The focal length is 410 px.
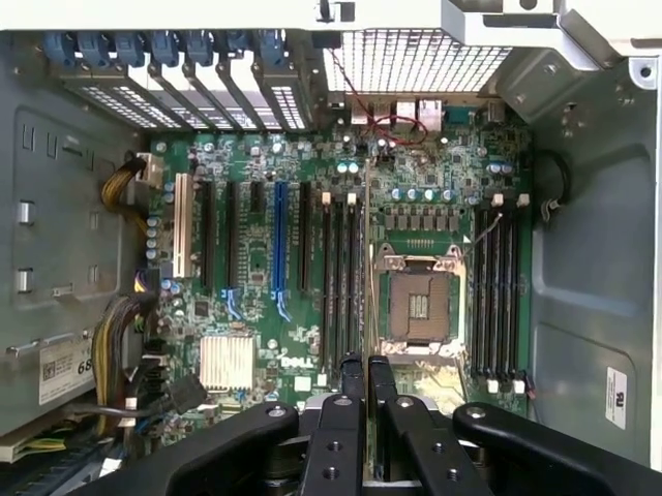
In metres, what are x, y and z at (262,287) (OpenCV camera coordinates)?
(-0.057, 0.030, 0.342)

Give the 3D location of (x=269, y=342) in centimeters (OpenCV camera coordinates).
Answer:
(-5.1, 7.5, 34.1)

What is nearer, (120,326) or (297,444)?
(297,444)

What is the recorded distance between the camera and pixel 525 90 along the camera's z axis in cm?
25.6

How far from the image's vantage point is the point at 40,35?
0.223 meters

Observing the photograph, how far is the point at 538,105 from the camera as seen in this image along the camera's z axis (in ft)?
0.853

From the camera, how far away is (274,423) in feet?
0.315

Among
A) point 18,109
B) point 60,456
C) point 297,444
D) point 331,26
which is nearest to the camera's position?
point 297,444

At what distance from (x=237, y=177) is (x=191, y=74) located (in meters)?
0.114

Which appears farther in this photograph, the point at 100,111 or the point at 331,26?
the point at 100,111

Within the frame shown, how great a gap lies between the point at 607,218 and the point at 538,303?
103mm

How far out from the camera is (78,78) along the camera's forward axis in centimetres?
23.9

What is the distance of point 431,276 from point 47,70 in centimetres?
29.6

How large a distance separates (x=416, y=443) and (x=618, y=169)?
0.716 ft

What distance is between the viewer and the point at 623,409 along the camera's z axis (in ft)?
0.712

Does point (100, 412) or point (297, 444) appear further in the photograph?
point (100, 412)

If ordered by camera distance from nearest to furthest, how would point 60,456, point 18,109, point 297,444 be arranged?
point 297,444 < point 18,109 < point 60,456

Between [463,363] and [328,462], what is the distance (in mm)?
279

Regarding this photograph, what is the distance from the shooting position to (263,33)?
0.211m

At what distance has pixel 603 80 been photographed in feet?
0.681

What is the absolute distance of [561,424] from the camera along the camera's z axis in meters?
0.279

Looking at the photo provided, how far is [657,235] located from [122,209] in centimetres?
33.3

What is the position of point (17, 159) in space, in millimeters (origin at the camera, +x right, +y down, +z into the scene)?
(-171, -51, 220)
